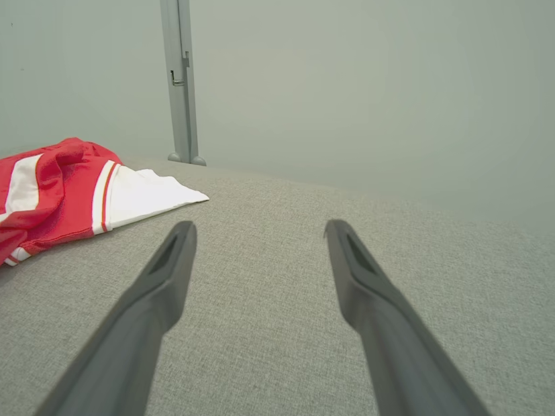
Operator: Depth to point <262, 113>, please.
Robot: about 70.3 cm
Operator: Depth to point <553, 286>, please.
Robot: about 30.5 cm
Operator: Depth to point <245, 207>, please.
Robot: about 37.1 cm
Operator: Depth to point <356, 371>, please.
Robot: about 21.4 cm
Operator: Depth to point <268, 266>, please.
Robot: about 28.5 cm
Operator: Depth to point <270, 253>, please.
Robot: about 30.0 cm
